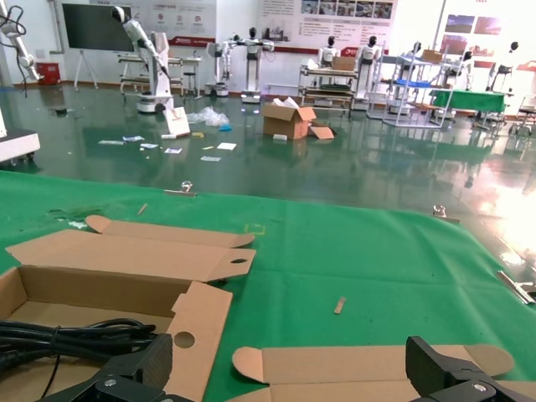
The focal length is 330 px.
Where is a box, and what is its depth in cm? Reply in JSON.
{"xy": [283, 121], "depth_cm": 411.3}
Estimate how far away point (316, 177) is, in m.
3.094
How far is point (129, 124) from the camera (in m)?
4.244
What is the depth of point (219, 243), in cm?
56.4
